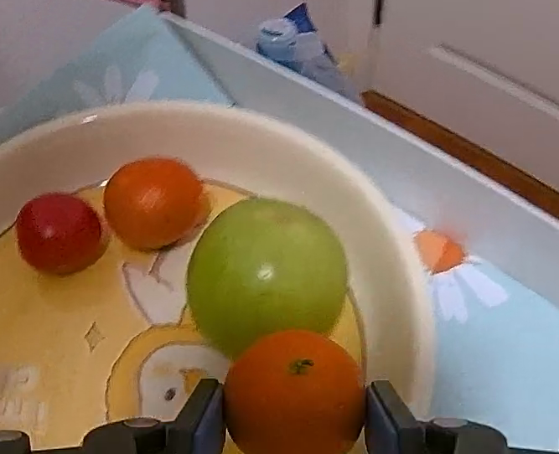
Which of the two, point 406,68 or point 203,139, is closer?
point 203,139

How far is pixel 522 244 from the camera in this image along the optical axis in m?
0.220

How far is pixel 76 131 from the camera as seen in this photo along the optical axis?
250 mm

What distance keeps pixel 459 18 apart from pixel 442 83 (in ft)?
0.571

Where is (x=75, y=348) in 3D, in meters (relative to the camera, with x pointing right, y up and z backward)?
(-0.074, -0.043, -0.215)

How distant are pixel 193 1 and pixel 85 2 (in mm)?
215

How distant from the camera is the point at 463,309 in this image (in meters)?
0.227

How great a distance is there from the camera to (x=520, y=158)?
4.207 ft

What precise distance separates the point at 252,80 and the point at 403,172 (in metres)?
0.079

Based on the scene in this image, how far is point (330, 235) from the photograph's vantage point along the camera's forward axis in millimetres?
194

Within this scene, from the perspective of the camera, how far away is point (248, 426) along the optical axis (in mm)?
131

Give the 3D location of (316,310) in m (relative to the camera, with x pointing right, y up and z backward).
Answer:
(0.011, -0.025, -0.188)

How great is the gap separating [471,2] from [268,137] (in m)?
1.037

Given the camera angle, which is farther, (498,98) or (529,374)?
(498,98)

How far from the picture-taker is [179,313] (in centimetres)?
22.3

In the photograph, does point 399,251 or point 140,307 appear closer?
point 399,251

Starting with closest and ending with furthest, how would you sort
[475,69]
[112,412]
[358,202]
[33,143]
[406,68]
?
[112,412]
[358,202]
[33,143]
[475,69]
[406,68]

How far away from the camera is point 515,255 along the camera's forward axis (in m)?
0.225

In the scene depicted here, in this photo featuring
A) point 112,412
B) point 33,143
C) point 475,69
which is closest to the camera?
point 112,412

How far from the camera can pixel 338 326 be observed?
215 mm

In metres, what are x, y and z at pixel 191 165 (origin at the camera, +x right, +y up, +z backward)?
(-0.036, 0.025, -0.254)

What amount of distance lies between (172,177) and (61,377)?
83mm

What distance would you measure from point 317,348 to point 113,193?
0.392 ft
